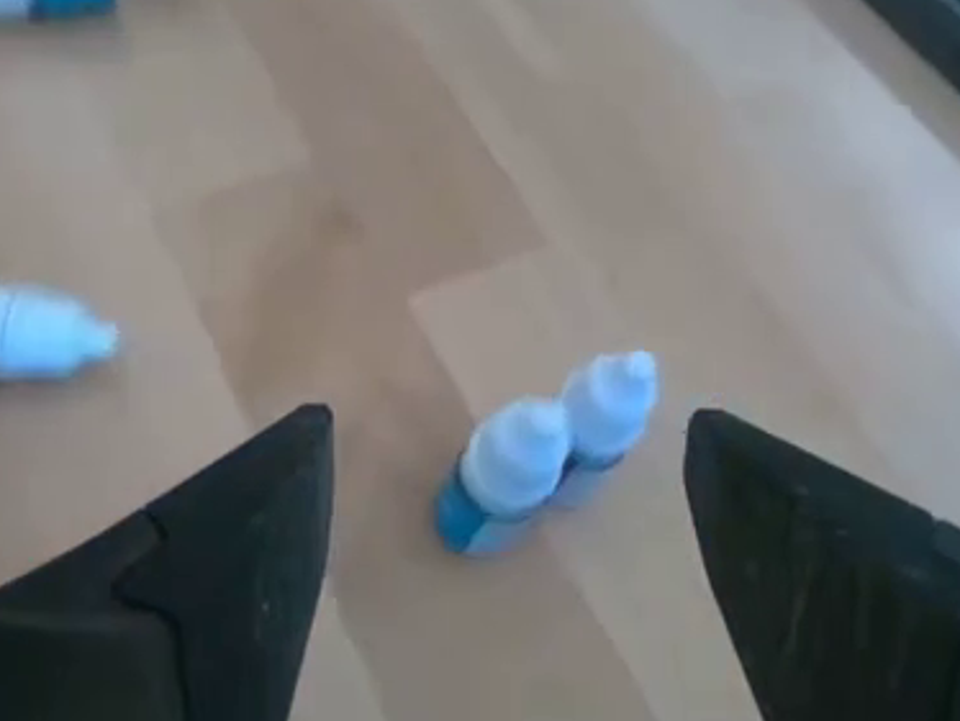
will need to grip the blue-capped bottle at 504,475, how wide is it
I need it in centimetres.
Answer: I'd say 1.8 centimetres.
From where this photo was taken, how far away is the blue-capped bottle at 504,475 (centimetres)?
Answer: 15.7 centimetres, roughly.
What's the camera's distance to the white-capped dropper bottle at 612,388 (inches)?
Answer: That's 6.6 inches.
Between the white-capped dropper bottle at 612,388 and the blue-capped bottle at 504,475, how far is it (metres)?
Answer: Somewhere around 0.029 metres.
